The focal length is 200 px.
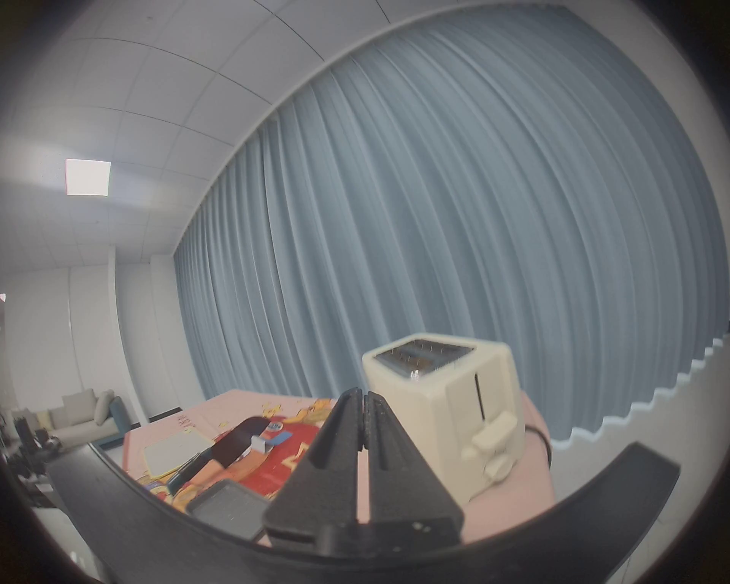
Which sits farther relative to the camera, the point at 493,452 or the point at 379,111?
the point at 379,111

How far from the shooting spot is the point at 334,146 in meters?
1.02

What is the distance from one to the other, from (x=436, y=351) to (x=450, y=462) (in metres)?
0.13

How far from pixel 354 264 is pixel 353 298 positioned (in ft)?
0.57

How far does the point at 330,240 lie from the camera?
1.06 meters

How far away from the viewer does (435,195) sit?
2.586 feet

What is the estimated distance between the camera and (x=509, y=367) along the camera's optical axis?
0.16 meters

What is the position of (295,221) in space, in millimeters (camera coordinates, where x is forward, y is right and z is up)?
(1172, -439, 449)

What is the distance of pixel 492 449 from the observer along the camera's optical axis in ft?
0.44

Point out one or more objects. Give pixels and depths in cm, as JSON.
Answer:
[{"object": "lever", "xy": [495, 438], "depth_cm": 13.0}]

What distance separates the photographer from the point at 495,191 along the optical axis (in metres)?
0.69

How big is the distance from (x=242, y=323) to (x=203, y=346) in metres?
1.40

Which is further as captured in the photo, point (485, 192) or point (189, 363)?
point (189, 363)

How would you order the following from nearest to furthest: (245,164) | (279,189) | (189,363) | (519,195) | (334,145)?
(519,195), (334,145), (279,189), (245,164), (189,363)

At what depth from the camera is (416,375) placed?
18.8cm

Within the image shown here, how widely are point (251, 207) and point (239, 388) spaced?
1870mm

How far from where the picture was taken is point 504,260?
691 mm

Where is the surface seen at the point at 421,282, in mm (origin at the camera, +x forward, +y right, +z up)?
(862, 251, 41)
